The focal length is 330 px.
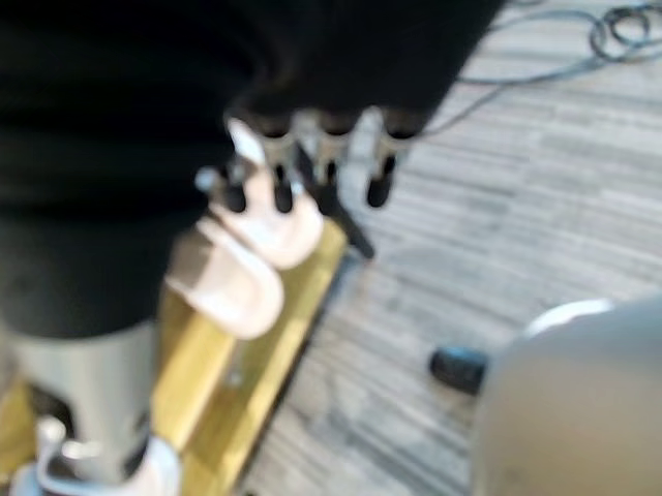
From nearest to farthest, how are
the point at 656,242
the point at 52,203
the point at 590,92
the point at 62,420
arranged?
1. the point at 52,203
2. the point at 62,420
3. the point at 656,242
4. the point at 590,92

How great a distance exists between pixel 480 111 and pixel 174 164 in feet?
2.543

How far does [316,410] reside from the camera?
0.651 metres

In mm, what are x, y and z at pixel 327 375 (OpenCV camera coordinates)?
(25, 225, 657)

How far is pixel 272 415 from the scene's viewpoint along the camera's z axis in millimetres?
686

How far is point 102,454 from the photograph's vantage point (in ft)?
0.348

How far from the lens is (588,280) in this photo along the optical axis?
534 mm

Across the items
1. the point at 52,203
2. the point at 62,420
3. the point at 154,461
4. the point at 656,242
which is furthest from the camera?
the point at 656,242

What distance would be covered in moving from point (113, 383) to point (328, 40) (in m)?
0.101

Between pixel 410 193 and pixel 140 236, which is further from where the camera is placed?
pixel 410 193

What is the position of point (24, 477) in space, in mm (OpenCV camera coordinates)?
(-386, 284, 428)

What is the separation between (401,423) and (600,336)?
45.7cm

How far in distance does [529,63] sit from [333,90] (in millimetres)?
818

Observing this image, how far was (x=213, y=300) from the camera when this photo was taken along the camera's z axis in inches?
15.83

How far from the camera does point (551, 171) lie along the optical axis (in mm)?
598

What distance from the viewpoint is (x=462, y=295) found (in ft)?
1.932

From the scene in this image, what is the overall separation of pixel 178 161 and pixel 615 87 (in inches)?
33.44

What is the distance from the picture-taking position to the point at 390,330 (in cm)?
62.6

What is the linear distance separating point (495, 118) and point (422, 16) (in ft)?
2.395

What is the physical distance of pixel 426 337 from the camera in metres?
0.596

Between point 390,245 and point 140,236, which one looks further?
point 390,245

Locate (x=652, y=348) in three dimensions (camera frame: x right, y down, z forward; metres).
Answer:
(0.176, 0.044, 0.169)

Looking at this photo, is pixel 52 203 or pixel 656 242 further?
pixel 656 242
